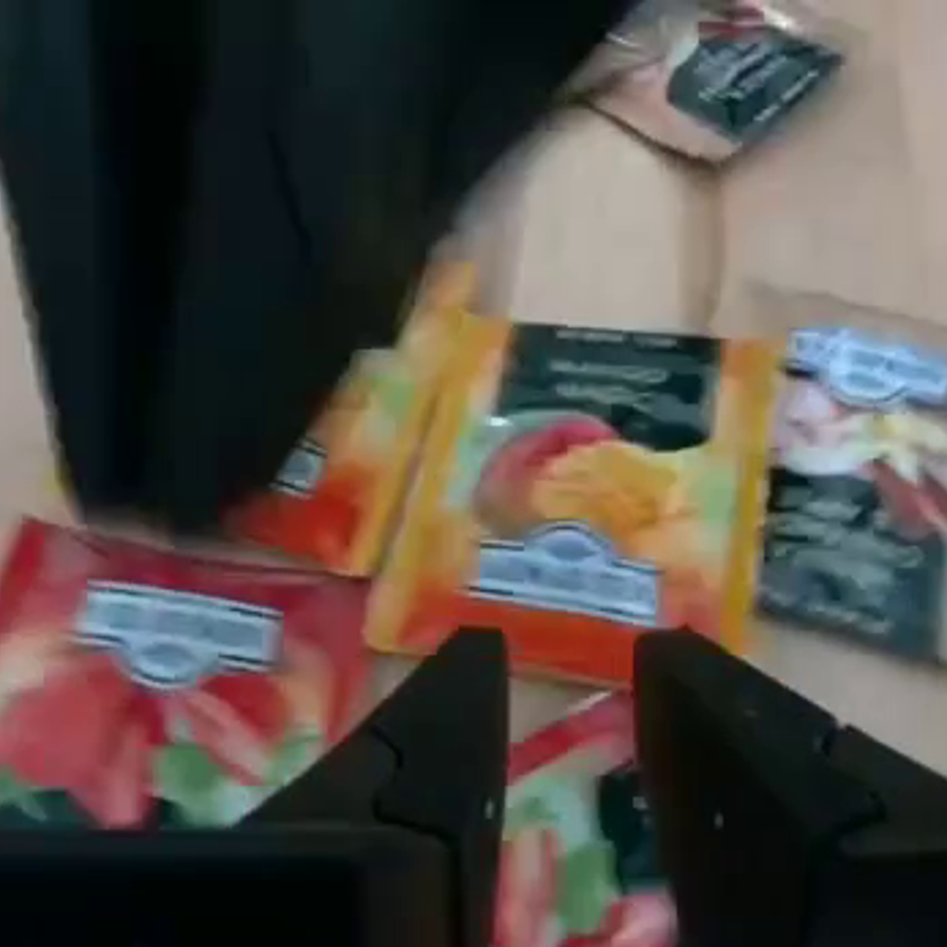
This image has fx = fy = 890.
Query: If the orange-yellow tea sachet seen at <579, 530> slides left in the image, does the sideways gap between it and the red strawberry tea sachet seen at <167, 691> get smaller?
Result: yes
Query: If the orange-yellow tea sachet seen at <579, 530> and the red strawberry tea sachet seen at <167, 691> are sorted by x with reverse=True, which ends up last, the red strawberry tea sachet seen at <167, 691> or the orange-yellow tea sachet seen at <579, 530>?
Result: the red strawberry tea sachet
